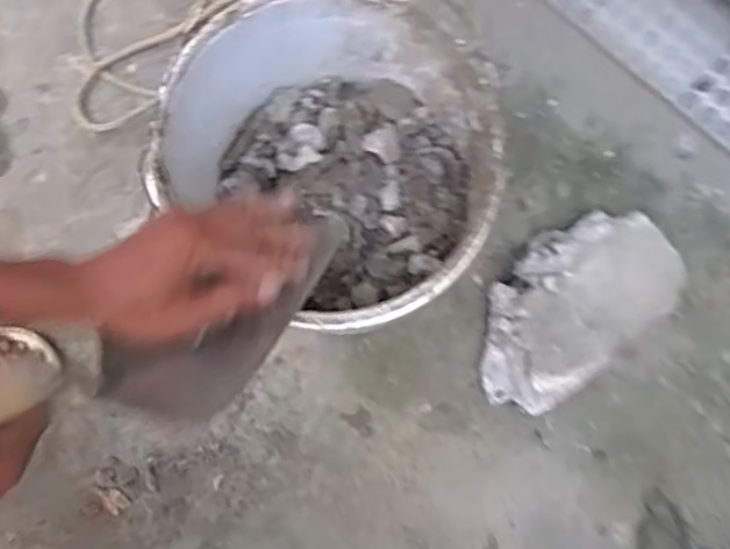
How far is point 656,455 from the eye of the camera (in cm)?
88.1

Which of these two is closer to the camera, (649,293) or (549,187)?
(649,293)

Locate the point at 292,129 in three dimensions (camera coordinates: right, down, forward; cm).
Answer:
(-7.6, -15.1, 77.1)

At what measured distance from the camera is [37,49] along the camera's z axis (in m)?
1.015

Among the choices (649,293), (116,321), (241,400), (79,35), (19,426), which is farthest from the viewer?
(79,35)

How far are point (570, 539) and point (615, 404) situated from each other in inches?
6.83

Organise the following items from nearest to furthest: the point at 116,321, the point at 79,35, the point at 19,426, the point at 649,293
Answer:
the point at 19,426 < the point at 116,321 < the point at 649,293 < the point at 79,35

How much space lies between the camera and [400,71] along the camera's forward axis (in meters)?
0.769

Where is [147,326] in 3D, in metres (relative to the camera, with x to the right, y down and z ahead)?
(-0.136, 0.033, 0.462)

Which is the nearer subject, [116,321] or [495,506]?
[116,321]

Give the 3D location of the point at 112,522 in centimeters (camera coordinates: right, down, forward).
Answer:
(-30.5, 30.0, 89.2)

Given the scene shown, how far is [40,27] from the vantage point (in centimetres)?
102.4

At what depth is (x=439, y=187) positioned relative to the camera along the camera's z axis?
30.49 inches

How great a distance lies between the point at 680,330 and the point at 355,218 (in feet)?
1.539

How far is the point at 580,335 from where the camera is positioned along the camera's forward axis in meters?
0.814

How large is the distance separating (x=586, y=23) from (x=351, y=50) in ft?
1.304

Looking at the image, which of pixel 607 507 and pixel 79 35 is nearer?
pixel 607 507

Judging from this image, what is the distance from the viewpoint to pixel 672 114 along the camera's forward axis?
0.967 m

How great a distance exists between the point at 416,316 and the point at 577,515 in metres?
0.312

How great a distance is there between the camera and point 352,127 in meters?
0.777

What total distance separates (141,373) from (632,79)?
0.785 meters

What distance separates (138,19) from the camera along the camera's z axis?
1019 millimetres

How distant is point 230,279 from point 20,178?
0.646 meters
